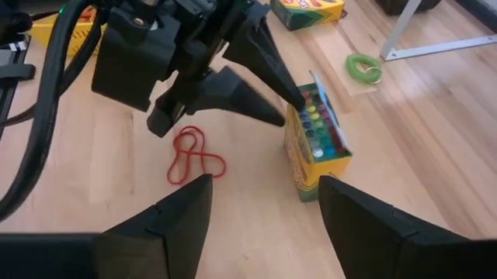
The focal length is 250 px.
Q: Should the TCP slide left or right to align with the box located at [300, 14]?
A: right
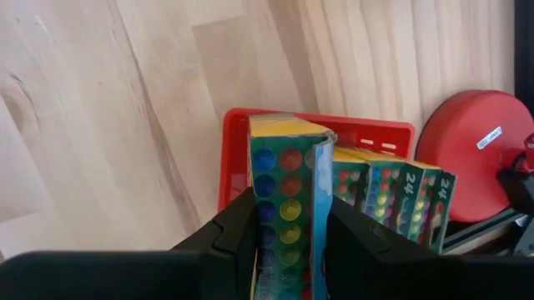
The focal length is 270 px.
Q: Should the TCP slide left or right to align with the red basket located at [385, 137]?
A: right
